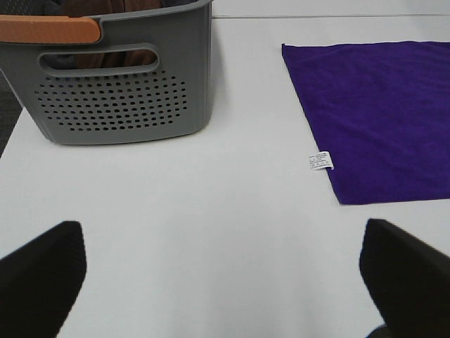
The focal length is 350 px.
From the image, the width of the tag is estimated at three centimetres.
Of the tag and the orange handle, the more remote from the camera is the tag.
